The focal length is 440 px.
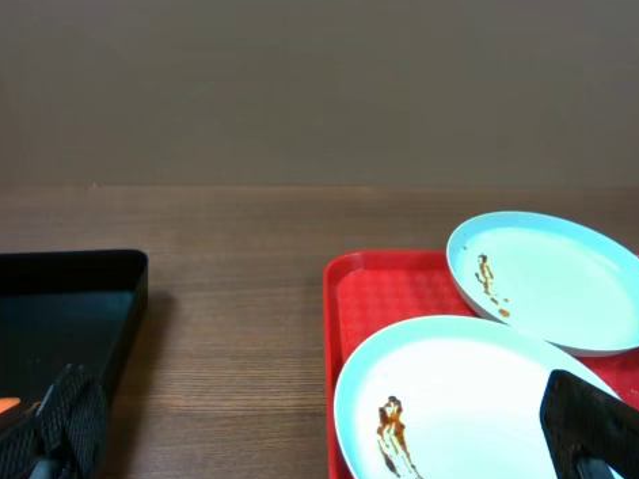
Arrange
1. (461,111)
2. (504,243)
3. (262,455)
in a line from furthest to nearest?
(461,111), (504,243), (262,455)

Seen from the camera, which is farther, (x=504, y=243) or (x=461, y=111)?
(x=461, y=111)

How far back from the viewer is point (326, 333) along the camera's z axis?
0.34m

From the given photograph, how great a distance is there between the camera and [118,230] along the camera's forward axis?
0.50 m

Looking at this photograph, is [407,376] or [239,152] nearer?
[407,376]

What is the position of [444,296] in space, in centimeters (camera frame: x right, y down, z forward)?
(11.4, 5.2, 40.1)

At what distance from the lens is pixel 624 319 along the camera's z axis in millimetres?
366

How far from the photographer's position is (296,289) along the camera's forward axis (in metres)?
0.41

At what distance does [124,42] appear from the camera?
0.52 m

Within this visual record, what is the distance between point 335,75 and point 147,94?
23.6 cm

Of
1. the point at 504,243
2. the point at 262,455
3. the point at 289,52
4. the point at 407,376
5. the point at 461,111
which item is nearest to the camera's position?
the point at 262,455

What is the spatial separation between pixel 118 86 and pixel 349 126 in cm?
29.2

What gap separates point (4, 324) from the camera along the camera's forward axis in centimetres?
35.8

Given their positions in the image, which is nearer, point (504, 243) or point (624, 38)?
point (504, 243)

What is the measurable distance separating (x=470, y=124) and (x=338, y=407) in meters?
0.44

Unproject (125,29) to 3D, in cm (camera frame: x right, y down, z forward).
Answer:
(-22.5, -24.4, 51.0)

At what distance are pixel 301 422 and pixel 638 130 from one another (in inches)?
23.99

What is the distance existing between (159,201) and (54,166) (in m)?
0.16

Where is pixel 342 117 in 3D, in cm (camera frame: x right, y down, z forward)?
(3.0, -15.8, 57.3)

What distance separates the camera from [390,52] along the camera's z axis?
20.97 inches

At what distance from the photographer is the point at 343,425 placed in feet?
0.89

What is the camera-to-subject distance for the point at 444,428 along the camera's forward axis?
28.2 centimetres

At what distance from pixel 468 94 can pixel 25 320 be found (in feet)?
1.78
